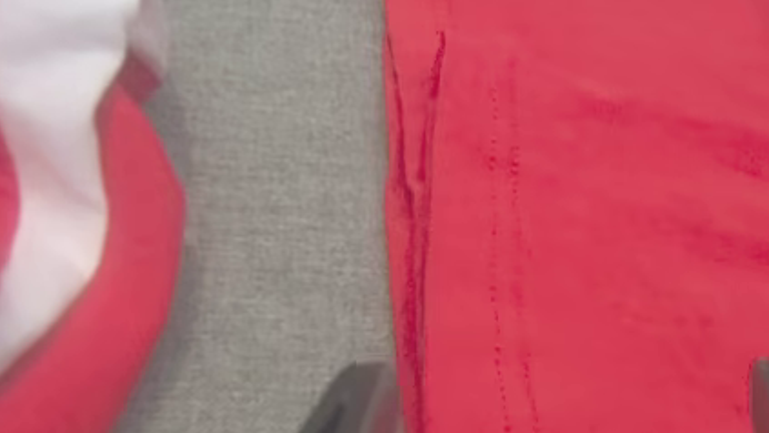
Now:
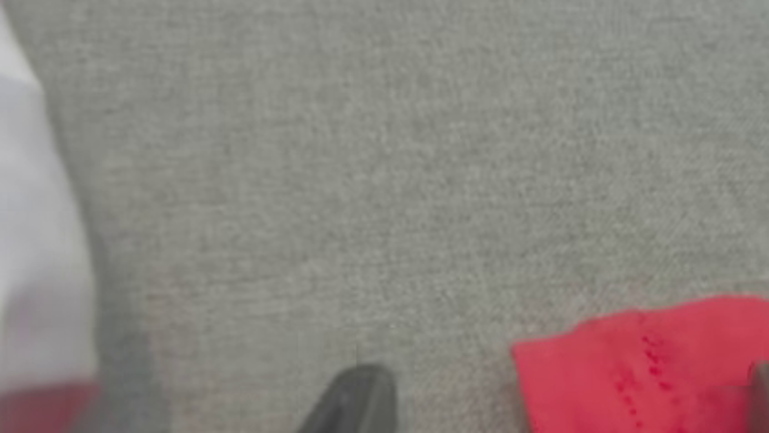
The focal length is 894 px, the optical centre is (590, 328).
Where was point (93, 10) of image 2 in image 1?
out of view
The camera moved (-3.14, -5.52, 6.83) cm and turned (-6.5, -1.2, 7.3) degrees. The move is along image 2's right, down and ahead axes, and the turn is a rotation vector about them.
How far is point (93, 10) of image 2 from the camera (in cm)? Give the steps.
Same point in image 1: out of view, so can't triangulate
Estimated depth ≈ 14.4 cm
